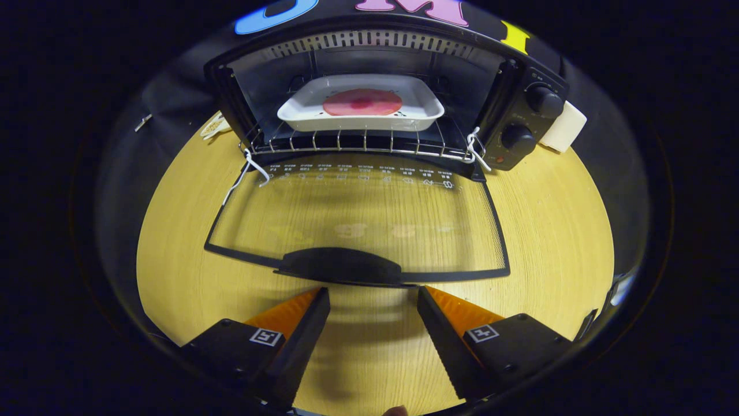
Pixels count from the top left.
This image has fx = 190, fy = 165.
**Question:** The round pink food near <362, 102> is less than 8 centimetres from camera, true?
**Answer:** No.

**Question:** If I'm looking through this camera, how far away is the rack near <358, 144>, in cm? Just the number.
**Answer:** 15.1

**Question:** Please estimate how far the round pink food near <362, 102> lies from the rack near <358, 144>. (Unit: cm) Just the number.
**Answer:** 6.4

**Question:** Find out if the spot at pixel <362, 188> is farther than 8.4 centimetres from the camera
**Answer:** Yes.

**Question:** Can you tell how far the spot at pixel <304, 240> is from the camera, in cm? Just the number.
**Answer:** 16.6

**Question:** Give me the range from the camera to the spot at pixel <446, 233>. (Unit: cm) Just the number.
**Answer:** 17.4

